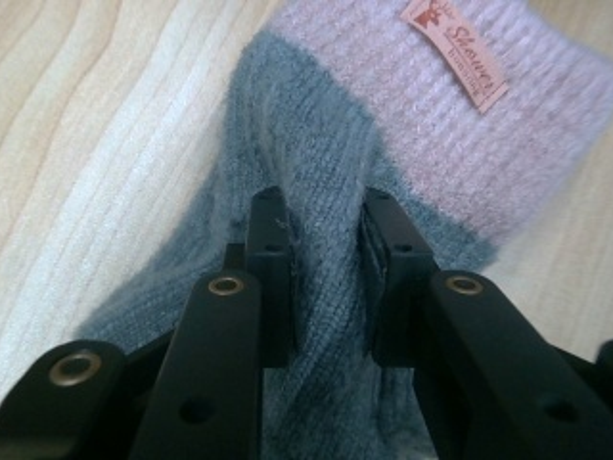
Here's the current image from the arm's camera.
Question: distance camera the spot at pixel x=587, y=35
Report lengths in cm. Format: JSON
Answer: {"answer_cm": 14.4}

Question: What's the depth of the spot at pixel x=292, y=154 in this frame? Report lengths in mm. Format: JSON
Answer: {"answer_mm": 101}

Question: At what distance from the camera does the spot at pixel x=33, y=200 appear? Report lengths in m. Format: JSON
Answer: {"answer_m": 0.124}

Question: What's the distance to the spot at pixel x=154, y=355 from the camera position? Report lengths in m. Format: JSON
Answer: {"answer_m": 0.069}

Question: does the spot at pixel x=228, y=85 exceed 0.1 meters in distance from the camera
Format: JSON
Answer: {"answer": true}

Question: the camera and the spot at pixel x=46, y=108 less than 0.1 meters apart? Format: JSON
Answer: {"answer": false}

